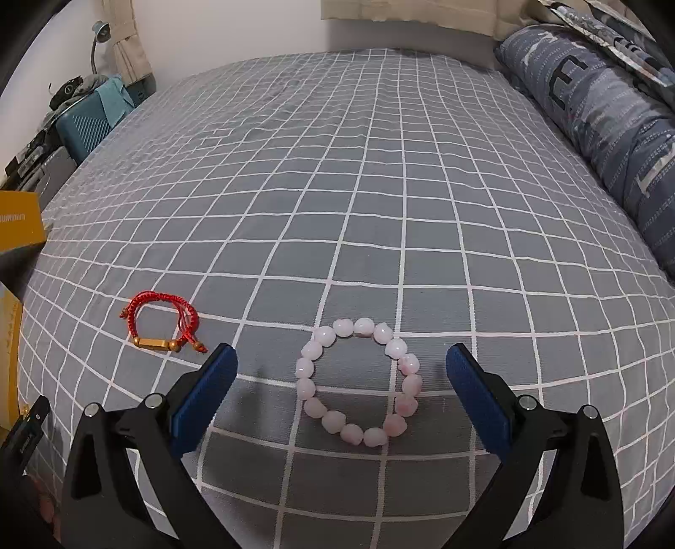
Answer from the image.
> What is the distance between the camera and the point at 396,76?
Measured from the camera, the point at 396,76 is 519mm away.
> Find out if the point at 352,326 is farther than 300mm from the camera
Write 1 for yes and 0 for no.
0
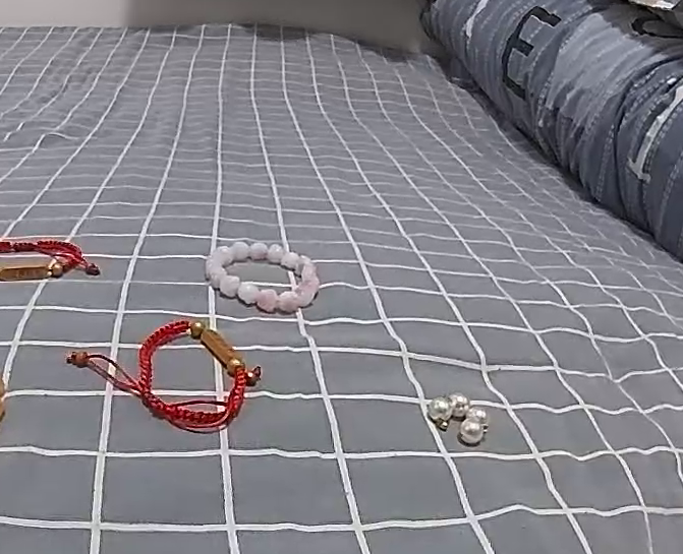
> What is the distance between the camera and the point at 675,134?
Measured from the camera, the point at 675,134 is 614mm away.
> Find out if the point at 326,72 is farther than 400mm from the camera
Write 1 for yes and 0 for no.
1
